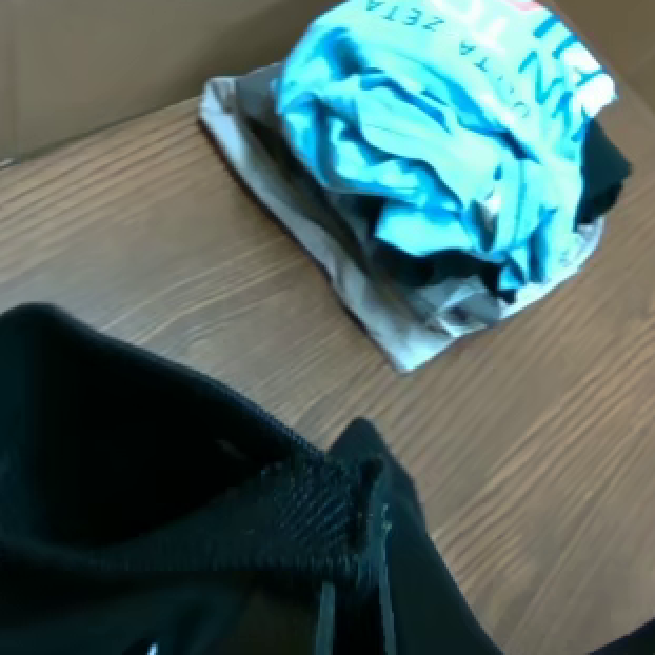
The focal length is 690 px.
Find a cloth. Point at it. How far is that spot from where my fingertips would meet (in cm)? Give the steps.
Where the fingertips would meet: pixel (354, 520), depth ~ 9.5 cm
Cloth: pixel (445, 87), depth ~ 45.3 cm
Ahead = object depth - fingertip depth = 45.3 - 9.5 = 35.8 cm
Right of the fingertips ~ 5.7 cm
Down from the fingertips ~ -16.0 cm
Distance = sqrt(ahead**2 + right**2 + down**2) = sqrt(35.8**2 + 5.7**2 + (-16.0)**2) = 39.6 cm
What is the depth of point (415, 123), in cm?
42.6
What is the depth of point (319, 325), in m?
0.514
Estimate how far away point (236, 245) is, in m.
0.517
